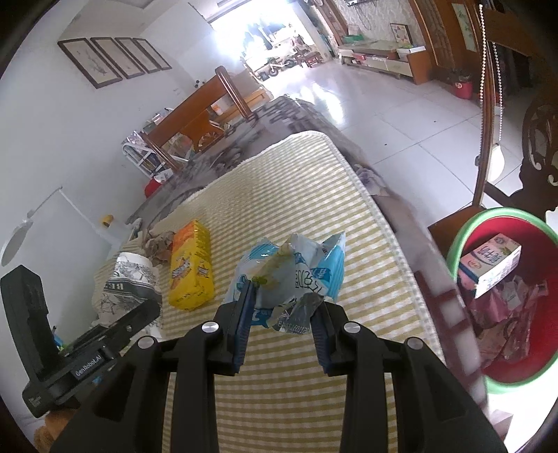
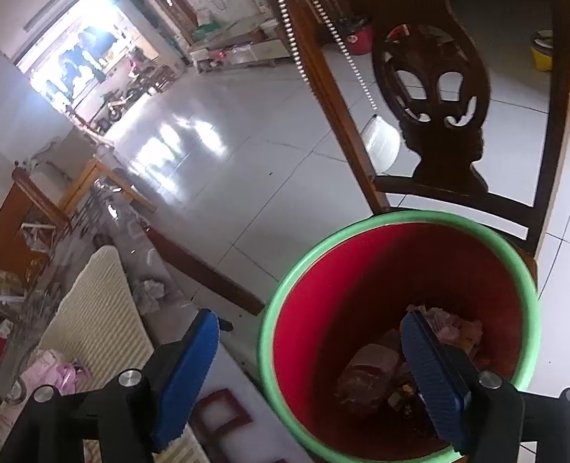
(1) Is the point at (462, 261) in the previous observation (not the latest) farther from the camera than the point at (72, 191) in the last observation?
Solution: No
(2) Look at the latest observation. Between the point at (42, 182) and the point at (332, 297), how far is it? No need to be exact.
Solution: 3245 mm
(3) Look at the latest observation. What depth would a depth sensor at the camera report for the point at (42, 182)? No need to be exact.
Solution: 2450 mm
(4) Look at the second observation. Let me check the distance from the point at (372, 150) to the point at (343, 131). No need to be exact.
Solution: 99 mm
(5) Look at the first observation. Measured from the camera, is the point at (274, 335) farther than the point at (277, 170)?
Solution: No
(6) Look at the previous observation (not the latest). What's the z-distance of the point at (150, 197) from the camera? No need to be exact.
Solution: 774 mm
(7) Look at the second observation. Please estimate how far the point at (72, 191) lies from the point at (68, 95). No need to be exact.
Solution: 3414 mm
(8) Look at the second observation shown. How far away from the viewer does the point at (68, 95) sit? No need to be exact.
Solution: 3900 mm
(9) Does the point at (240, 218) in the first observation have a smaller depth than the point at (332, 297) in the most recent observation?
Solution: Yes
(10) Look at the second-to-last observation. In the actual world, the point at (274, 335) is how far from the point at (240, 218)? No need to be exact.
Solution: 182 mm
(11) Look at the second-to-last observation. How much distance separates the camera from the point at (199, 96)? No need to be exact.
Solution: 606 mm
